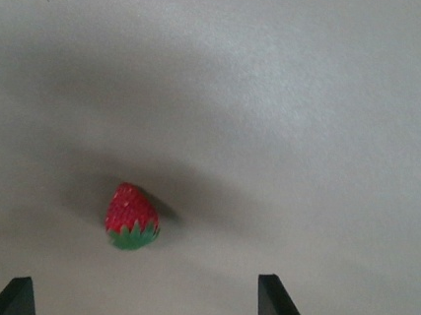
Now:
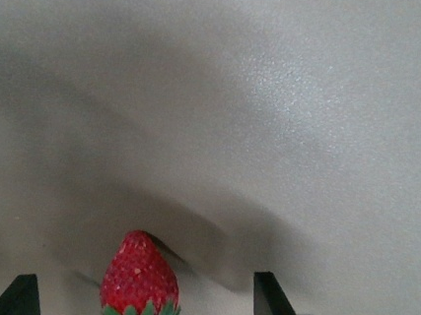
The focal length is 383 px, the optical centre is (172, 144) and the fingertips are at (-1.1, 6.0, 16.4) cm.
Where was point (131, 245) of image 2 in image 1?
[121, 191]
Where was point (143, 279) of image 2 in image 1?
[130, 208]
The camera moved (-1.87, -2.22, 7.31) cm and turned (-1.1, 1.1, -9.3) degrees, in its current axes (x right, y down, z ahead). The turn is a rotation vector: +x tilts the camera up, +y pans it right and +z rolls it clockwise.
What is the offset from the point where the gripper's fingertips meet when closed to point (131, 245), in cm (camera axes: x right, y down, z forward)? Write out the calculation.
Same point in image 1: (121, 191)
Lens distortion: small
Corrected for the turn = (121, 191) rotated by (1.1, -1.1, 9.3) degrees = (107, 174)
Shift in y = 174 − 245 = -71 px
Pixels from centre = 174 − 144 = 30 px
Depth = (focal length × move down − pixels from centre × move ahead) ÷ shift = (383 × (-2.22) − 30 × 7.31) ÷ (-71) = (-850.26 − 219.3) ÷ (-71) = -1069.56 ÷ (-71) = 15.1 cm
Right of the camera = (x − centre x) × depth ÷ focal length = (131 − 172) × 15.1 ÷ 383 = -1.6 cm
Down from the camera = (y − centre y) × depth ÷ focal length = (245 − 144) × 15.1 ÷ 383 = 4.0 cm
Offset = (right, down, depth) − fingertips = (-1.6, 4.0, 15.1) − (-1.1, 6.0, 16.4) = (-0.5, -2.0, -1.3) cm
Is that point where the fingertips would close? no
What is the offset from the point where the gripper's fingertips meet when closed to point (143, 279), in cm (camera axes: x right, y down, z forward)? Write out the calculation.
Same point in image 1: (130, 208)
Lens distortion: small
Corrected for the turn = (130, 208) rotated by (1.1, -1.1, 9.3) degrees = (113, 192)
Shift in y = 192 − 279 = -87 px
Pixels from centre = 192 − 144 = 48 px
Depth = (focal length × move down − pixels from centre × move ahead) ÷ shift = (383 × (-2.22) − 48 × 7.31) ÷ (-87) = (-850.26 − 350.88) ÷ (-87) = -1201.14 ÷ (-87) = 13.8 cm
Right of the camera = (x − centre x) × depth ÷ focal length = (143 − 172) × 13.8 ÷ 383 = -1.0 cm
Down from the camera = (y − centre y) × depth ÷ focal length = (279 − 144) × 13.8 ÷ 383 = 4.9 cm
Offset = (right, down, depth) − fingertips = (-1.0, 4.9, 13.8) − (-1.1, 6.0, 16.4) = (0.1, -1.1, -2.6) cm
Is that point where the fingertips would close? maybe
